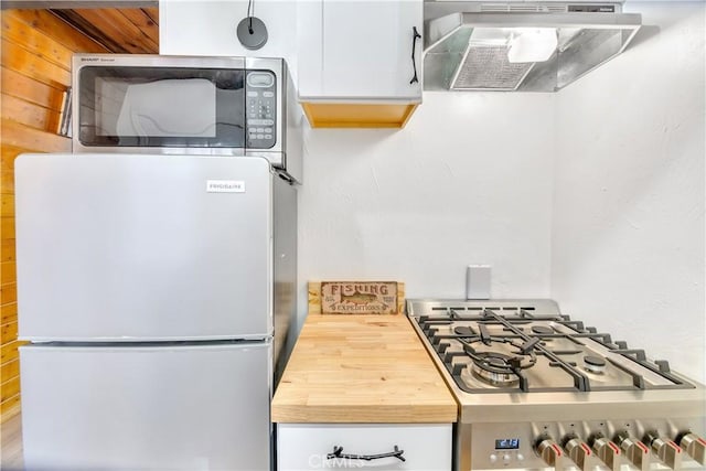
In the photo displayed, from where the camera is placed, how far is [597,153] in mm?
1160

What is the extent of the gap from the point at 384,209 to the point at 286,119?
604 mm

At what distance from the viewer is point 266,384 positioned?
78 cm

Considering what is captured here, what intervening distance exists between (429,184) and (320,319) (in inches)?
29.1

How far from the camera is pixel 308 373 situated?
85 cm

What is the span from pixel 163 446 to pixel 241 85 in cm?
94

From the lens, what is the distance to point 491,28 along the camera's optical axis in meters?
0.88

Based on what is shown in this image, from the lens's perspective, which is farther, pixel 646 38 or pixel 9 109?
pixel 9 109

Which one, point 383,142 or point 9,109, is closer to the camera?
point 383,142

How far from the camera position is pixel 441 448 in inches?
28.5

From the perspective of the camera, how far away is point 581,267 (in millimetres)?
1234

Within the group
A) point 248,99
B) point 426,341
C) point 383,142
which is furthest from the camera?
point 383,142

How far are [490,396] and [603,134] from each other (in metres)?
1.02

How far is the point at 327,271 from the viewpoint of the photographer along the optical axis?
1.40 meters

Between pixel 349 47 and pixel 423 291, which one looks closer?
pixel 349 47

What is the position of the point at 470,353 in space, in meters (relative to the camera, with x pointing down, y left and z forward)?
(0.33, -0.33, 0.90)

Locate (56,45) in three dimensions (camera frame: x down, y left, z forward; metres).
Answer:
(-1.30, 2.02, 2.17)

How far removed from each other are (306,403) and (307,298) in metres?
0.68

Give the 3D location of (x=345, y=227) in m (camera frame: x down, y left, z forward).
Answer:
(-0.03, 0.03, 1.40)

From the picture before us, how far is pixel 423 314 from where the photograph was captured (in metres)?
1.34

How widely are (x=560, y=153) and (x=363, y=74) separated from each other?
0.96 m

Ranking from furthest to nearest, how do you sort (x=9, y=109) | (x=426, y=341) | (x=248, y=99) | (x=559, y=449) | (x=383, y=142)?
(x=9, y=109) → (x=383, y=142) → (x=426, y=341) → (x=248, y=99) → (x=559, y=449)

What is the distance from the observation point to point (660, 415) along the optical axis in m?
0.71
